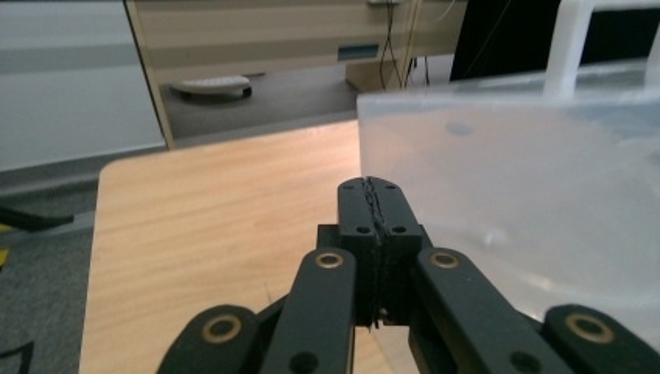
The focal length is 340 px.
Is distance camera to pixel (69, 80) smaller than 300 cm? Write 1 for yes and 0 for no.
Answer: 1
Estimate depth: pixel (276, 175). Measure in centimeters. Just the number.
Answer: 45.6
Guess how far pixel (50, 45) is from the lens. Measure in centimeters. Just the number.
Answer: 107.3
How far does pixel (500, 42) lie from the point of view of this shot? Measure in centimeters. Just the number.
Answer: 134.1
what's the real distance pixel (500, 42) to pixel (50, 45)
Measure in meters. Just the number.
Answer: 1.602
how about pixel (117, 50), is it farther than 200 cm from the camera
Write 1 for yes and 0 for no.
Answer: 0
